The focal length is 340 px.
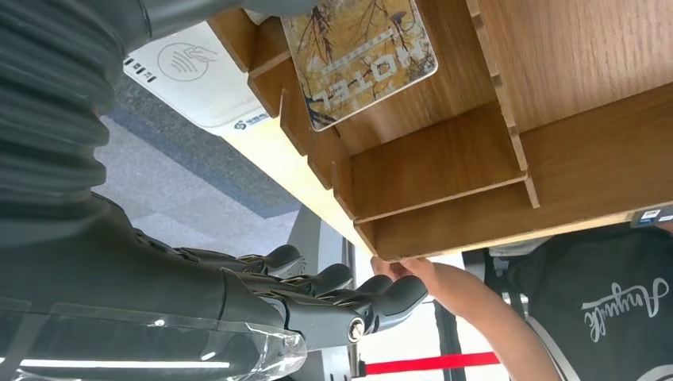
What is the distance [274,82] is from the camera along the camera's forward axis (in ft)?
0.588

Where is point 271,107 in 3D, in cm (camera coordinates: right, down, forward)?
(-3.3, -4.5, 17.5)

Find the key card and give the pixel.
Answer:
[360,56]

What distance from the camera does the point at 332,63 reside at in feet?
0.472

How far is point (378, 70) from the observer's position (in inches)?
5.36

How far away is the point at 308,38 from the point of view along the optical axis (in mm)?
148

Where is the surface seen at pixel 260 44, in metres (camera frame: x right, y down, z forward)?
(-0.038, -0.076, 0.171)

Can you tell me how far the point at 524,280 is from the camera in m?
0.858

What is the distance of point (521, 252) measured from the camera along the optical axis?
854 millimetres

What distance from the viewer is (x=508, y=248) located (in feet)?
2.795

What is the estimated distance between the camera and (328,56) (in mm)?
144

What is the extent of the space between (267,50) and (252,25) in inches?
1.03

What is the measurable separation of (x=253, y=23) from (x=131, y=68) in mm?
96

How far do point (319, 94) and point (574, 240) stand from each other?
833 mm
